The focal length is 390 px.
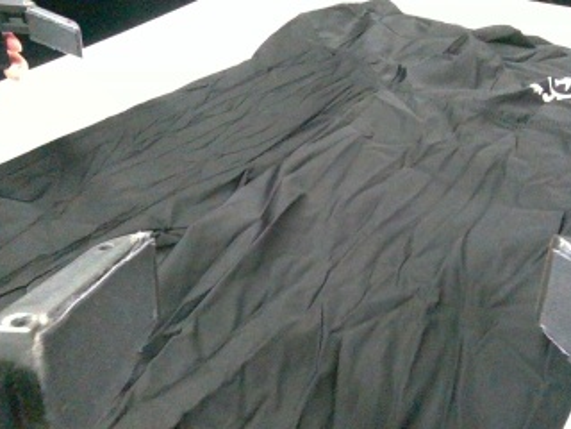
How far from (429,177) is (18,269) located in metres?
0.253

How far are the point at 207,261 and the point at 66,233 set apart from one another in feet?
0.372

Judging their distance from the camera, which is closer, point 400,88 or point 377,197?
point 377,197

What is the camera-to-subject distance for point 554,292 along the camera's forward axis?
0.263 ft

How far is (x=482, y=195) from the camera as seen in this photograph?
20.6cm

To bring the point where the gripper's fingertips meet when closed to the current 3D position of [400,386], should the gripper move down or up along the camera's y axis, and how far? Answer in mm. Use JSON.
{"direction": "down", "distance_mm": 62}

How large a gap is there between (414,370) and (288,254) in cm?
8.5

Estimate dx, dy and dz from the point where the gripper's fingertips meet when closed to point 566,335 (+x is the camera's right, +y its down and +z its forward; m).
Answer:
(0.044, 0.019, -0.034)

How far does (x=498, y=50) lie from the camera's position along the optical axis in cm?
30.1

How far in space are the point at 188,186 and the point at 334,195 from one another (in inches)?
3.95

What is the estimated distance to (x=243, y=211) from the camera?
23.1 cm

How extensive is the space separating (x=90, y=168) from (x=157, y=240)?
115 mm

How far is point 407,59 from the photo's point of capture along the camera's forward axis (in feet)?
1.054

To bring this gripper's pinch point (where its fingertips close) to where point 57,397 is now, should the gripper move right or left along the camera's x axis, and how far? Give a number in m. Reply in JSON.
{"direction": "left", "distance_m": 0.049}

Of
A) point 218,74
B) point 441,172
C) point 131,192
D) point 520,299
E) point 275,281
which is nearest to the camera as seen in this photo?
point 520,299

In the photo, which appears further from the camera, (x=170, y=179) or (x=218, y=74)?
(x=218, y=74)

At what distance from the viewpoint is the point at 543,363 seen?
0.145 meters

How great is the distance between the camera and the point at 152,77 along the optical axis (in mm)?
400

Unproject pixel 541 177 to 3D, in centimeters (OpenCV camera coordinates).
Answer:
(14.0, -2.0, 20.2)

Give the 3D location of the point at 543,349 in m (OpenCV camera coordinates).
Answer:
(0.103, 0.054, 0.148)

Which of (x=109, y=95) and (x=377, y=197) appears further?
(x=109, y=95)

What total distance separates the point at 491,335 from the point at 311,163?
14.6cm

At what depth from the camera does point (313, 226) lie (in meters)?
0.219

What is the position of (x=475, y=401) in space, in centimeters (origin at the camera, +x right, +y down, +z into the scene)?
(7.2, 7.1, 14.2)

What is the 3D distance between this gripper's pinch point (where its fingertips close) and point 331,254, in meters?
0.093

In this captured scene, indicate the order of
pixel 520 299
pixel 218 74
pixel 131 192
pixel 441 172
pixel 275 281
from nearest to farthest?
pixel 520 299 → pixel 275 281 → pixel 441 172 → pixel 131 192 → pixel 218 74

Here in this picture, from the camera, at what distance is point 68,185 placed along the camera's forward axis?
29.8 cm
